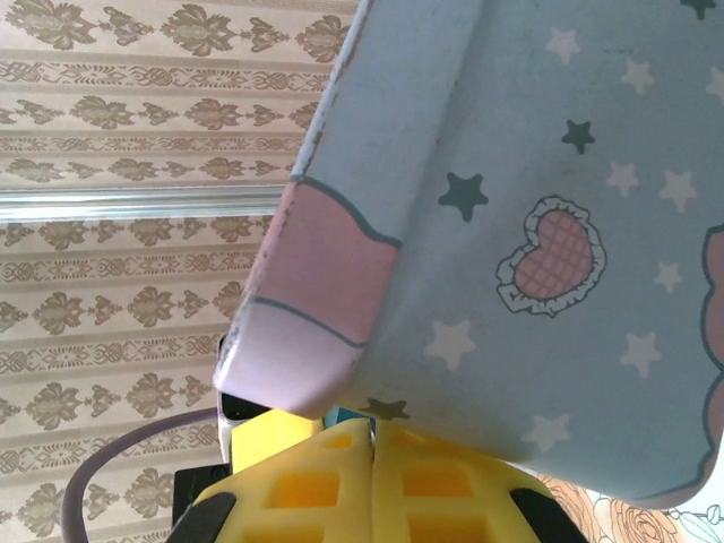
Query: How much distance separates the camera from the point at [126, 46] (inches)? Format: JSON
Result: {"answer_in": 18.2}
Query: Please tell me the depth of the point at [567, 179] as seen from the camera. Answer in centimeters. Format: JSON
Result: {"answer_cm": 6.9}
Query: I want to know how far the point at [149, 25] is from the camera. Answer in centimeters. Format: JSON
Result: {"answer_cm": 43.9}
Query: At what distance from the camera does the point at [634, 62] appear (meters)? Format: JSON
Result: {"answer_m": 0.071}
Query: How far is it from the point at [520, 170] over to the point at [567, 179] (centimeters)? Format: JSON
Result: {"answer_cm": 0.8}
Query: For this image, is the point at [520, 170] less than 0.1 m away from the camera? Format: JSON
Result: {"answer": true}
